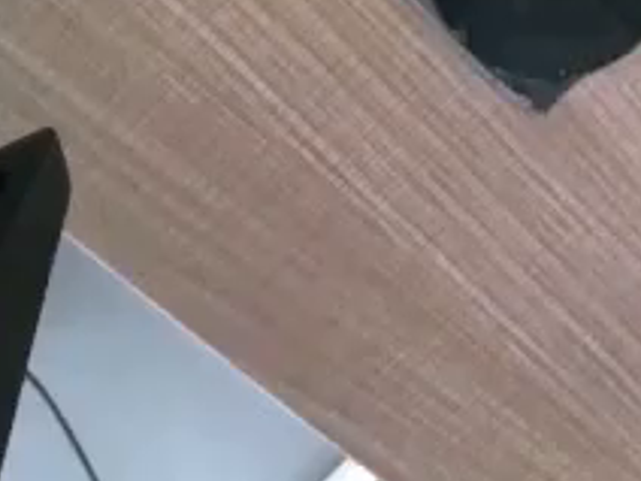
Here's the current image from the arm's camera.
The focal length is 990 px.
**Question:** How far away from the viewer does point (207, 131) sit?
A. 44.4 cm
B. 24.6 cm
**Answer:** B

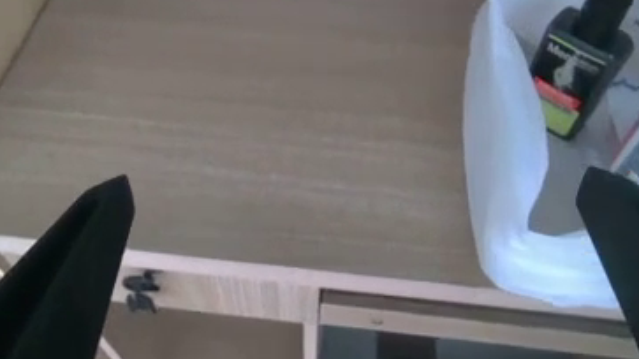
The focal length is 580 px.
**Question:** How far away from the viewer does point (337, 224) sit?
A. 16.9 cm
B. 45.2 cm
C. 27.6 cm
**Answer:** B

